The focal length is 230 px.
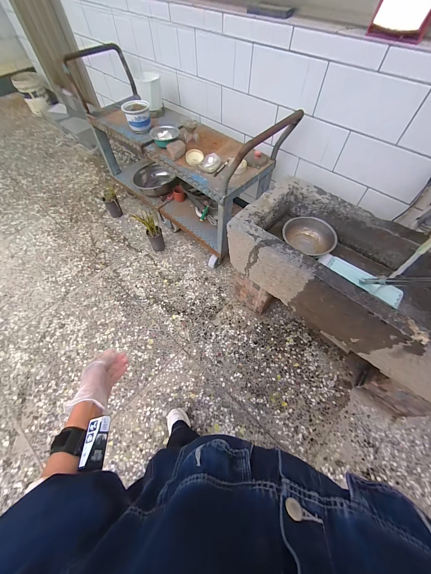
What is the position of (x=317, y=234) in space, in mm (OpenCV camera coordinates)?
(521, -269, 1162)

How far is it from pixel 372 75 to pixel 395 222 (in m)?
0.587

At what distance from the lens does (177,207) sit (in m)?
1.767

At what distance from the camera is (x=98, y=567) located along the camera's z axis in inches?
7.26

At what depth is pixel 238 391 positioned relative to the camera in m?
1.303

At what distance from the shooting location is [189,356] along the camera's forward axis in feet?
4.624

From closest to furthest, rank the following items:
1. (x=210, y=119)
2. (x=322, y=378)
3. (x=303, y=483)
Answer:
(x=303, y=483) < (x=322, y=378) < (x=210, y=119)

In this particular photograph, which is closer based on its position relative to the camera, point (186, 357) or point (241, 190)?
point (241, 190)

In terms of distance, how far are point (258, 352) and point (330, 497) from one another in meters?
1.232

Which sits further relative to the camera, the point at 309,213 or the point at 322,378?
the point at 322,378

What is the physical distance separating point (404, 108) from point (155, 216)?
1410 mm

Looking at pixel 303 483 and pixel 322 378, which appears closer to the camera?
pixel 303 483

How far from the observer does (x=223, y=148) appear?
1339 mm

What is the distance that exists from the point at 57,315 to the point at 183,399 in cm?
103.5

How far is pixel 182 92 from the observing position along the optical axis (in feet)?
5.033

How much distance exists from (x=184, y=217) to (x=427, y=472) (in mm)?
2008

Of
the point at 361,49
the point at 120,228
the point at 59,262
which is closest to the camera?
the point at 361,49

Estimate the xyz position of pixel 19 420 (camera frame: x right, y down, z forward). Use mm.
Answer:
(-1049, 713, 1216)

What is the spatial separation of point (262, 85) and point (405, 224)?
0.985 meters

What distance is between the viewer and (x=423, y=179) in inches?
37.29

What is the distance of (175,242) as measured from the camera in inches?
74.07

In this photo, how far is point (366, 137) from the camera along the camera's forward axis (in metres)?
1.010

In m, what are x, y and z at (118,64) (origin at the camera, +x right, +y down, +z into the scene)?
(-0.780, -1.783, 1.820)
